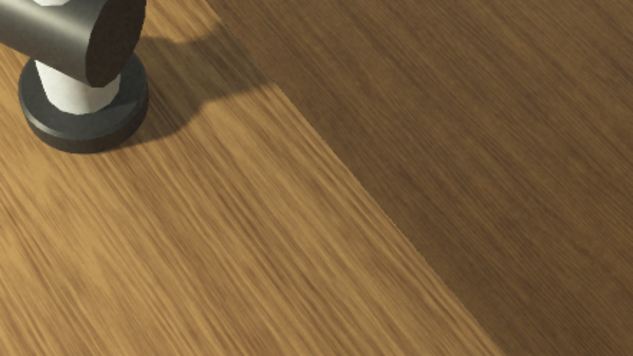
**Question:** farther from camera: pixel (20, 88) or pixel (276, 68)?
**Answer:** pixel (276, 68)

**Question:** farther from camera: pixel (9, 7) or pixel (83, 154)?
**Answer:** pixel (83, 154)

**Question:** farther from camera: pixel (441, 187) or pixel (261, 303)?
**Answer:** pixel (441, 187)

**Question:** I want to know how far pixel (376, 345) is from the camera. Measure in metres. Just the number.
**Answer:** 0.712

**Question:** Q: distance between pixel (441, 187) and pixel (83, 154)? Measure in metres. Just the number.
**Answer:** 0.905

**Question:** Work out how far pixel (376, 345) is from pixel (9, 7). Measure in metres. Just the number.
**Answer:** 0.438

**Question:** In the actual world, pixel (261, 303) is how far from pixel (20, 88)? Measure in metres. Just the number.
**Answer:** 0.324

